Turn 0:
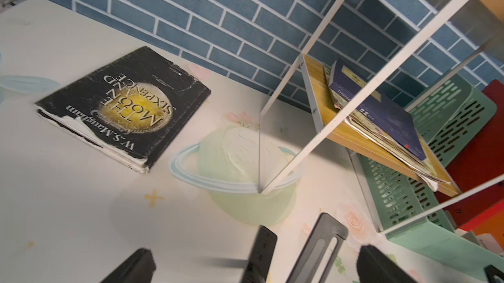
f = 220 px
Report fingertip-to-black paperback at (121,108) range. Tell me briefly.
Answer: Roughly 30.7 centimeters.
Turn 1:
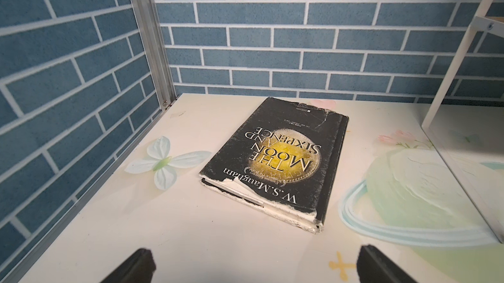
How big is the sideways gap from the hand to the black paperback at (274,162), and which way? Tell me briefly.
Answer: Roughly 2.6 centimeters right for the black paperback at (274,162).
